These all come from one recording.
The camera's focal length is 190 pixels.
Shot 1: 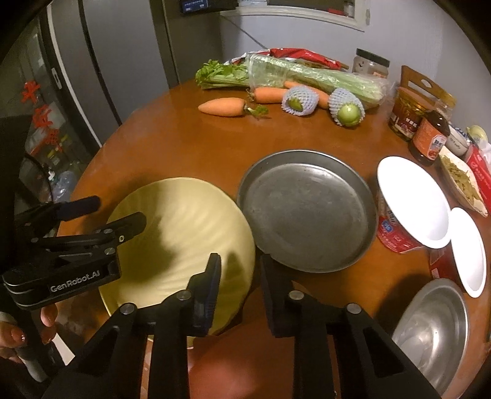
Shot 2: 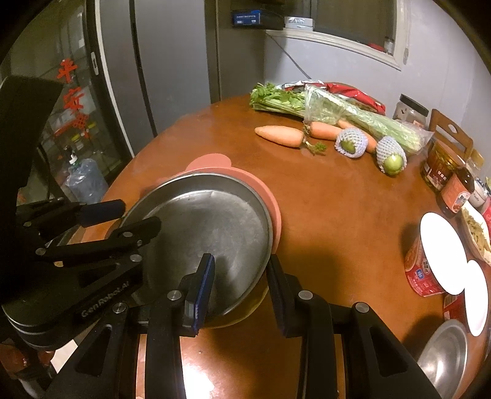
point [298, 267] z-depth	6.8 inches
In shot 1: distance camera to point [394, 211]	4.5 inches
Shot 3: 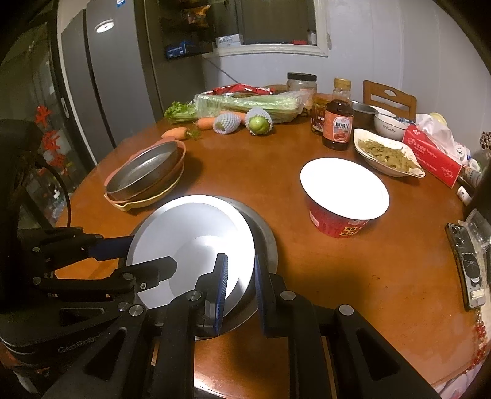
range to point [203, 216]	6.4 inches
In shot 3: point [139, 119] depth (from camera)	34.8 inches
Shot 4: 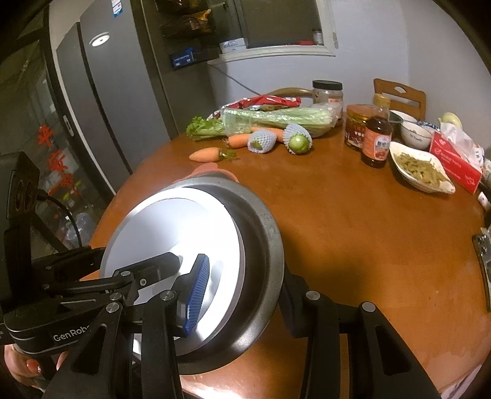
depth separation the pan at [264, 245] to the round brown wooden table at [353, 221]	5.6 inches
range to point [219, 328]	2.9 inches
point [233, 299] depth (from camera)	3.1 inches
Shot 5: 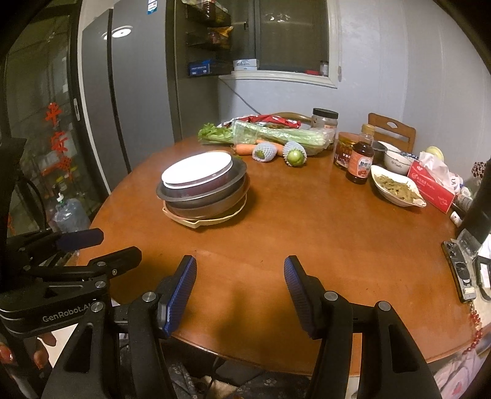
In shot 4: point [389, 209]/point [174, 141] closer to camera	Point [389, 209]
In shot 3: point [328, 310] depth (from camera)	2.8 inches
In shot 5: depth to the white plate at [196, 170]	10.2 inches
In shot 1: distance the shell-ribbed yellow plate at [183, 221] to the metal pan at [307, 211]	4.7 inches
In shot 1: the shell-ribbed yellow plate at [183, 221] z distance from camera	6.8 inches
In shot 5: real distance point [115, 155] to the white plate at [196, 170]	52.6 inches
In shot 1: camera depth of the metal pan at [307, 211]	7.1 inches
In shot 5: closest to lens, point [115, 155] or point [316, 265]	Point [316, 265]
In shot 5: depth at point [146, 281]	8.6 inches
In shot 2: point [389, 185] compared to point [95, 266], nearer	Point [95, 266]
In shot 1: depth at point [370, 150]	9.3 inches
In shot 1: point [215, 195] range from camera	6.4 inches
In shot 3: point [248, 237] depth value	5.2 inches
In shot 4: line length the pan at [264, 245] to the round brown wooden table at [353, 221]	8.1 inches
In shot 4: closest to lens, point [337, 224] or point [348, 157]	Point [337, 224]
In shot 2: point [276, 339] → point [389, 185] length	11.6 inches
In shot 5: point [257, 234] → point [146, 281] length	7.1 inches
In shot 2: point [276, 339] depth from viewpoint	5.2 inches
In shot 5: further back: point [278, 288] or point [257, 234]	Point [257, 234]
